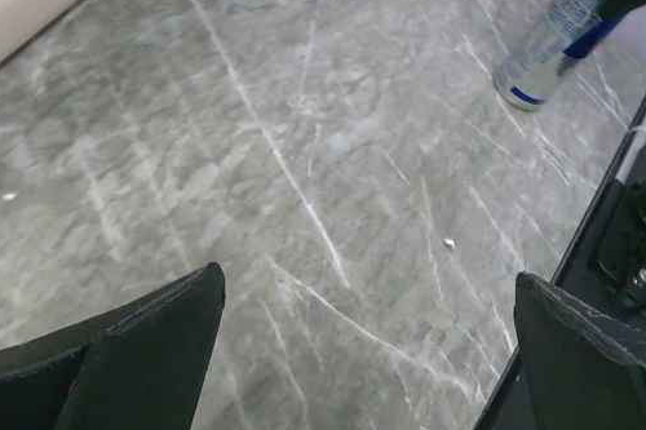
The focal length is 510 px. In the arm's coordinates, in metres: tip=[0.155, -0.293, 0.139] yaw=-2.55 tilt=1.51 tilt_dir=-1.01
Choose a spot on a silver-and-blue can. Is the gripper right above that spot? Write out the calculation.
Silver-and-blue can: pixel (567, 30)
Going straight down, the gripper lands at: (271, 397)
Gap right in the image ≈ 0.166 m
Gap up in the image ≈ 0.270 m
Image right, in the arm's axes = (cos(yaw), sin(yaw)) = (cos(-2.55), sin(-2.55)) = (-0.830, -0.558)
Image up, in the arm's axes = (-sin(yaw), cos(yaw)) = (0.558, -0.830)
Move = gap right · image right + gap up · image up = 0.166 · (-0.830, -0.558) + 0.270 · (0.558, -0.830) = (0.013, -0.317) m
New position = tip + move = (0.155, -0.293) + (0.013, -0.317) = (0.168, -0.610) m
Length of the move = √(0.013² + (-0.317)²) = 0.317 m
Lined up (within 0.02 m)? 0.317 ≥ 0.02, so no
